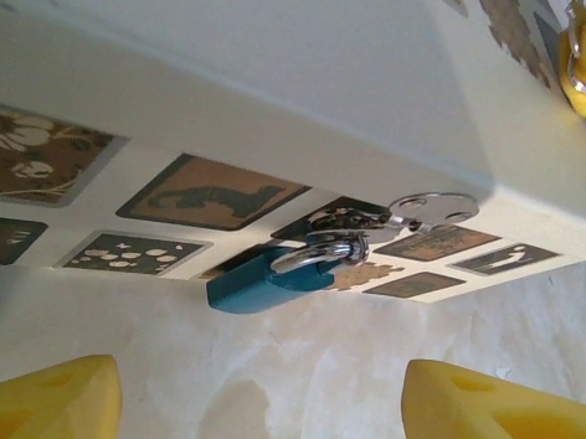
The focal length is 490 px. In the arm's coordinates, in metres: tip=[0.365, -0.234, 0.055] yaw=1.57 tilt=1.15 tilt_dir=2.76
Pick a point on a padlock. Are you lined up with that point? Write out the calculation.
Padlock: at (263, 285)
Going straight down, the gripper lands at: (156, 409)
Error right in the image ≈ 0.010 m
Error up in the image ≈ 0.027 m
Image right, in the arm's axes = (cos(yaw), sin(yaw)) = (cos(1.57), sin(1.57)) = (0.001, 1.000)
Image up, in the arm's axes = (-sin(yaw), cos(yaw)) = (-1.000, 0.001)
Move = error right × image right + error up × image up = 0.010 × (0.001, 1.000) + 0.027 × (-1.000, 0.001) = (-0.027, 0.010) m
New position = tip + move = (0.365, -0.234) + (-0.027, 0.010) = (0.338, -0.224) m
Distance to move = √((-0.027)² + 0.010²) = 0.029 m
Lined up (within 0.02 m)? 0.029 ≥ 0.02, so no
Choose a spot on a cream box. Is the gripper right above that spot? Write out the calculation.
Cream box: at (241, 15)
Going straight down, the gripper lands at: (156, 409)
Error right in the image ≈ -0.039 m (measured in the arm's xy plane; from this camera angle, the point appears right of the landing spot)
Error up in the image ≈ 0.033 m
Image right, in the arm's axes = (cos(yaw), sin(yaw)) = (cos(1.57), sin(1.57)) = (0.001, 1.000)
Image up, in the arm's axes = (-sin(yaw), cos(yaw)) = (-1.000, 0.001)
Move = error right × image right + error up × image up = -0.039 × (0.001, 1.000) + 0.033 × (-1.000, 0.001) = (-0.033, -0.039) m
New position = tip + move = (0.365, -0.234) + (-0.033, -0.039) = (0.332, -0.273) m
Distance to move = √((-0.033)² + (-0.039)²) = 0.051 m
Lined up (within 0.02 m)? 0.051 ≥ 0.02, so no
